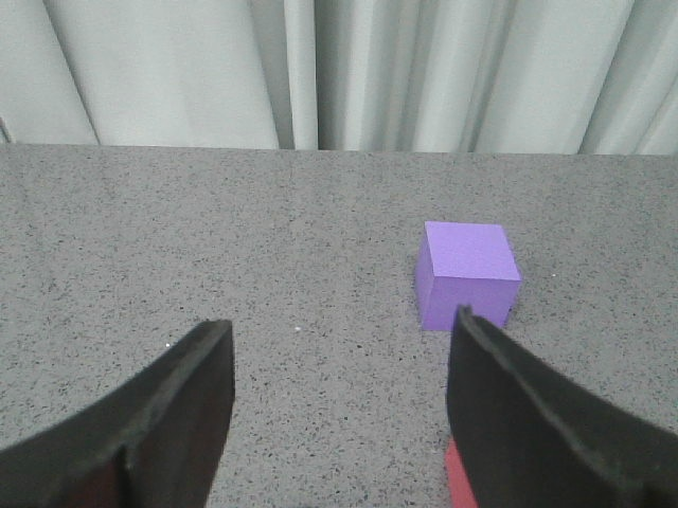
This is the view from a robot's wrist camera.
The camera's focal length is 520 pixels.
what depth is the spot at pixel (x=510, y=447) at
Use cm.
8.7 cm or so.
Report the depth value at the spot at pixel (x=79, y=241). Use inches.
Close to 18.1 in.
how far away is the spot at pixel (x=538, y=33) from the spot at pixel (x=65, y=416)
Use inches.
It comes to 21.1 in.
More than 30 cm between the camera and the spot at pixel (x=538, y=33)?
yes
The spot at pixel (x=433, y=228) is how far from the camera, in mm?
Roughly 402 mm from the viewpoint.
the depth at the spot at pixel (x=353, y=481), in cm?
Estimated at 31.1 cm.
